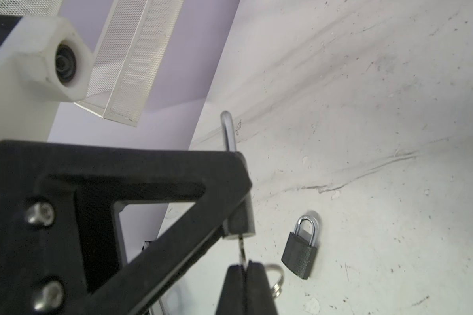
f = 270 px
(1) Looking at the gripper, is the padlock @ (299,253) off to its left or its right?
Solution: right
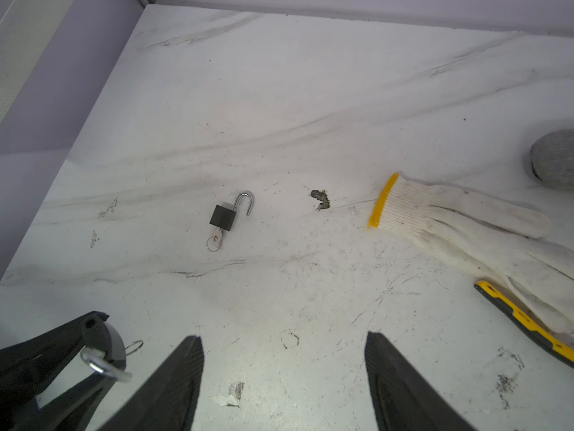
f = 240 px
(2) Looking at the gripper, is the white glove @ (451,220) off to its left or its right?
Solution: right
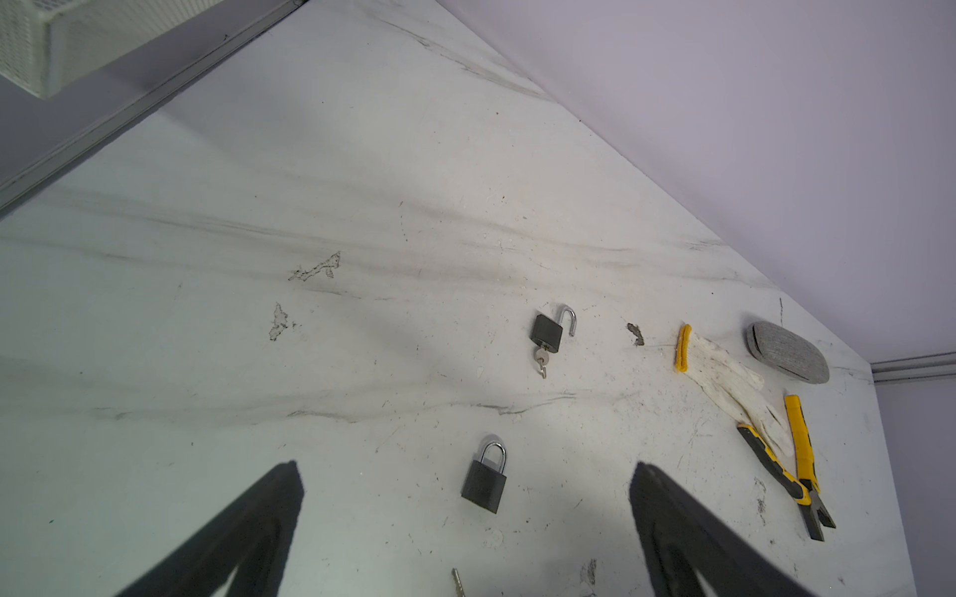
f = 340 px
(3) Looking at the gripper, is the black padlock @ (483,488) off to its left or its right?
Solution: right
